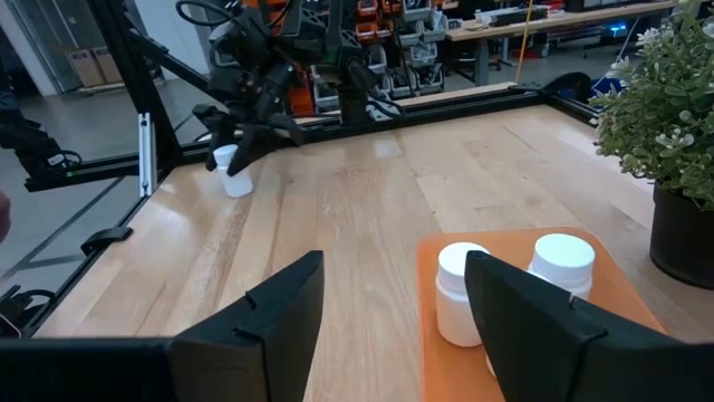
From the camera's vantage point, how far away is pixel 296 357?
7.7 cm

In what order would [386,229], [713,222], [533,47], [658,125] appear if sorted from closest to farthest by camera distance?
[658,125]
[713,222]
[386,229]
[533,47]

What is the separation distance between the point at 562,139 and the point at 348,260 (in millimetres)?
395

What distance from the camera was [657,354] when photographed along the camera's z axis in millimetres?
45

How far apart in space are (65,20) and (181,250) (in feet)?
19.18

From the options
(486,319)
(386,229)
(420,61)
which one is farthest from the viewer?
(420,61)

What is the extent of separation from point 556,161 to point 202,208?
49.9 centimetres

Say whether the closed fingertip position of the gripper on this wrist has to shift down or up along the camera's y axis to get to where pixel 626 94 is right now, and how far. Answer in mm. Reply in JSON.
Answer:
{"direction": "up", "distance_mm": 93}

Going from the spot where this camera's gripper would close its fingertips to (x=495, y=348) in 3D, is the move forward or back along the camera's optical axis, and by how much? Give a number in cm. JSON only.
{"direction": "back", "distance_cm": 2.2}

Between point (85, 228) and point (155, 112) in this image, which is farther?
point (85, 228)

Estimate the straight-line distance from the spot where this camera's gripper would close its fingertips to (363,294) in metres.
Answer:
0.23

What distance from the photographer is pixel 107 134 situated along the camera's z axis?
338.4 centimetres

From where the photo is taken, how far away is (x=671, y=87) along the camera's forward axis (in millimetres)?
216

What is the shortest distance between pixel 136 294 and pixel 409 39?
2.04 metres

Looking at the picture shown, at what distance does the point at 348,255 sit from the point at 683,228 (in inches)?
11.04

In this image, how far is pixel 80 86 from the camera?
4875mm

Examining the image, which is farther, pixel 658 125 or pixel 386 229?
pixel 386 229

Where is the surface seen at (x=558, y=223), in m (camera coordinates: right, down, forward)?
(0.209, 0.021, 0.373)

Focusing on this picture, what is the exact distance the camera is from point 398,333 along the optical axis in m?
0.29

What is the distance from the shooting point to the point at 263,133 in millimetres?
512

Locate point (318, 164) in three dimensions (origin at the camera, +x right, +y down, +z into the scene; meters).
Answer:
(-0.065, -0.063, 0.591)

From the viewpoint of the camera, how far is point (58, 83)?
473.1cm

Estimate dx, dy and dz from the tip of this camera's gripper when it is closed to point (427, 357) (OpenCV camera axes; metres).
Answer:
(0.040, 0.095, 0.154)

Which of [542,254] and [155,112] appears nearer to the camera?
[542,254]

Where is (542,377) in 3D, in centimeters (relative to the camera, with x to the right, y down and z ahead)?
(3.5, 3.3, 6.8)

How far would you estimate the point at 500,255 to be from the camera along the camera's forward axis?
1.135 feet

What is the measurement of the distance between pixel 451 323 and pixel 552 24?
7.746 ft
